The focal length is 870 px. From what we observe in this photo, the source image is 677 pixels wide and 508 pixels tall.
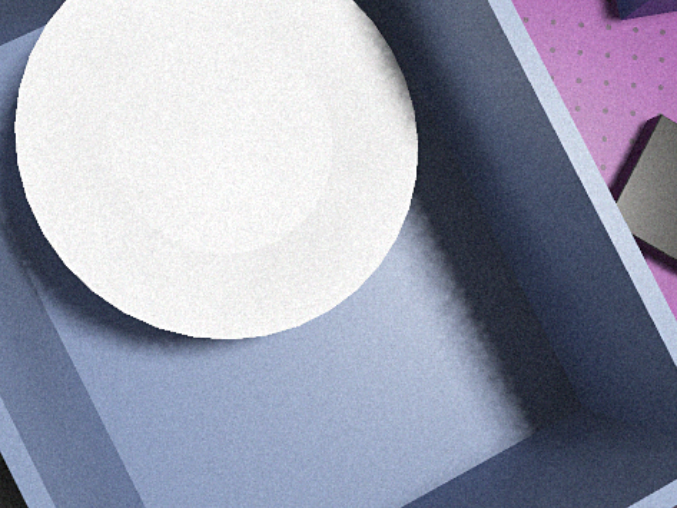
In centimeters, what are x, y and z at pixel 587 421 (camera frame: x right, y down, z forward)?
(15.5, 10.4, 54.7)

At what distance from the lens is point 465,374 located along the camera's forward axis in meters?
0.57

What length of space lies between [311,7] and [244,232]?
13.8 cm

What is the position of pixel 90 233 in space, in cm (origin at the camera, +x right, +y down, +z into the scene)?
(-13.2, -1.1, 46.0)

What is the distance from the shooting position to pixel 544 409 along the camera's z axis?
1.891ft

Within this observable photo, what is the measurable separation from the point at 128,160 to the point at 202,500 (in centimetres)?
22.0

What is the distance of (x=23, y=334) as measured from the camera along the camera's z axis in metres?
0.46

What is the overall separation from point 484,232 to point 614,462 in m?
0.17

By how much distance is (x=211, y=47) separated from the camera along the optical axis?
0.50 m

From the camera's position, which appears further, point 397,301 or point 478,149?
point 397,301

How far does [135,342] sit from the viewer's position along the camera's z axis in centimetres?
54.9

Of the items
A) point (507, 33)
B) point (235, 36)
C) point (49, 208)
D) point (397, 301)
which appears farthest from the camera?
point (397, 301)

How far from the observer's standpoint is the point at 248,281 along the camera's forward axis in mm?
487

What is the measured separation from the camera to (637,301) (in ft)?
1.37

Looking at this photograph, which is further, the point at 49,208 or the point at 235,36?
the point at 235,36

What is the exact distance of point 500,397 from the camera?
1.881 feet

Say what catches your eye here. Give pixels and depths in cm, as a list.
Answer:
- plate (216,139): 49.4 cm

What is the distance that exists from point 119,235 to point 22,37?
0.17m
